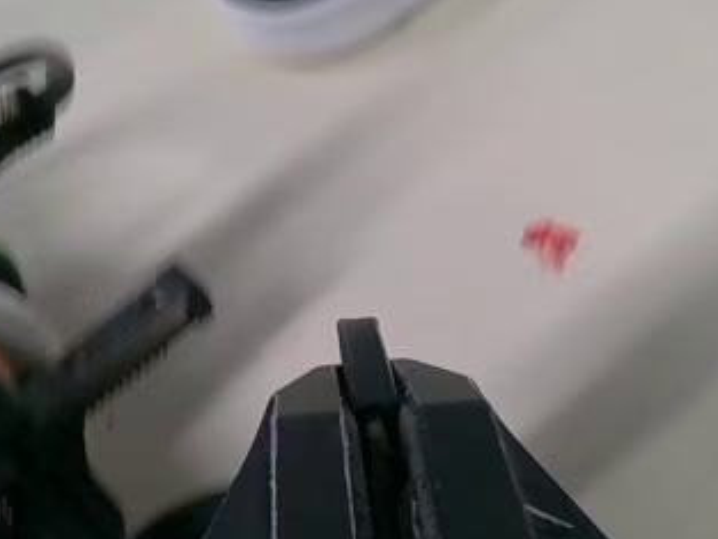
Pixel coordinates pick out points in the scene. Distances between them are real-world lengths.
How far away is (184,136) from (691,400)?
0.17m

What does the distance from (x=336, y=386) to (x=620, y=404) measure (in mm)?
111

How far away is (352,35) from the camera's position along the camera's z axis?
263 millimetres

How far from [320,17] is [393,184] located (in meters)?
0.06

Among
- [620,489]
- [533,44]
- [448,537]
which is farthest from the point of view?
[533,44]

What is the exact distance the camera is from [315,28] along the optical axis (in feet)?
0.87

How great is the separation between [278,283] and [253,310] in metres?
0.01

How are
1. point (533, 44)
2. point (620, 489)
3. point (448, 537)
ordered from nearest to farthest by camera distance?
1. point (448, 537)
2. point (620, 489)
3. point (533, 44)

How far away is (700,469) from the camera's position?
172 millimetres

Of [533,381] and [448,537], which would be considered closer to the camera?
[448,537]

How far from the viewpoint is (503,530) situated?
68 mm

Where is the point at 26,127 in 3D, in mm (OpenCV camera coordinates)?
(-59, -25, 157)

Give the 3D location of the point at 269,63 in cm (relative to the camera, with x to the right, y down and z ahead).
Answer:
(-2.9, -6.5, 28.8)

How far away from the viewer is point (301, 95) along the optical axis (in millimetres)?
275

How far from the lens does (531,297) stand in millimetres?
206

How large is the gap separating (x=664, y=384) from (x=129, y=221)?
0.16 m

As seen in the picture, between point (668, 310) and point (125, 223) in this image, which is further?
point (125, 223)

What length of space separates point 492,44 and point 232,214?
0.09 m

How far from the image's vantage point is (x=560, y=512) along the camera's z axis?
7.2 centimetres

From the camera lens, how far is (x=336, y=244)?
0.24 metres

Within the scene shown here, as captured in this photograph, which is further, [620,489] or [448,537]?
[620,489]

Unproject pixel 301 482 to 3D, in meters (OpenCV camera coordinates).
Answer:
(-0.005, 0.018, 0.073)

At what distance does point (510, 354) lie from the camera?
199mm
